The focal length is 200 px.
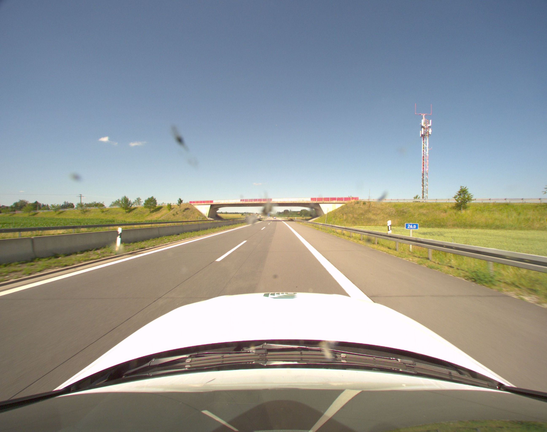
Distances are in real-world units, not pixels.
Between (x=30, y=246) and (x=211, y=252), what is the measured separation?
578cm

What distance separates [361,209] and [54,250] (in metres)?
49.8

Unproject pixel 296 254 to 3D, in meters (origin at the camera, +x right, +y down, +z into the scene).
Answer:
(0.77, 1.57, 8.15)

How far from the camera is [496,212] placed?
3621 cm

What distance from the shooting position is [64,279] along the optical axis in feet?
17.6

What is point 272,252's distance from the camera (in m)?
8.81

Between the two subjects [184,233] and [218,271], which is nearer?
[218,271]

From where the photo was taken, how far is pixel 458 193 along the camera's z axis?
3917cm

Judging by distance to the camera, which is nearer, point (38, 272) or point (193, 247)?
point (38, 272)

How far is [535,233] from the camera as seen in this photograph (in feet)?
84.7

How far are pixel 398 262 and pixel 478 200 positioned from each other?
185 feet

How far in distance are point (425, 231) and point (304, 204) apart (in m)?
36.1

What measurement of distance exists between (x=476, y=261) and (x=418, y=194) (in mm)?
64449

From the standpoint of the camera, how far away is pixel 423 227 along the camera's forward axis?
35.2 metres

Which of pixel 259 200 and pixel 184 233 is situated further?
pixel 259 200

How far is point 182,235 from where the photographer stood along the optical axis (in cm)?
1591

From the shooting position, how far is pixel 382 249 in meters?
8.86

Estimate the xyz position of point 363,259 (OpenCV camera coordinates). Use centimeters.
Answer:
(295, 151, 699)

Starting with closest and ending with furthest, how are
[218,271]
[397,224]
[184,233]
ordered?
[218,271] < [184,233] < [397,224]

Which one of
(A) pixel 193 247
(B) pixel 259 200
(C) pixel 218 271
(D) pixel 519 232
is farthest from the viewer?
(B) pixel 259 200

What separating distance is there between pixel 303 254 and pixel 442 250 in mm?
4421

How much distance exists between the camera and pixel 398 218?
42983mm

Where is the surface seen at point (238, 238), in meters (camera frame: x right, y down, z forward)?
(-2.75, 1.69, 14.49)
